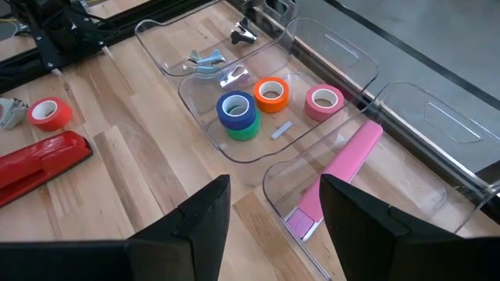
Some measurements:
Input: Which sideways move, left or right, gets the gripper away from the pink stapler at (305, 218)?
Output: left
Input: would sliding the gripper to the right take it further from the blue roll at (237, 108)?
Output: yes
Input: The blue roll at (237, 108) won't move. To reach it, does the pink stapler at (305, 218) go up or down in the image?
Output: up
Input: How should the gripper move laterally to back off from the green roll at (244, 135): to the right or to the left?
Output: right
Input: To get to the green roll at (244, 135), what vertical direction in the photo does the pink stapler at (305, 218) need to move in?
Output: up
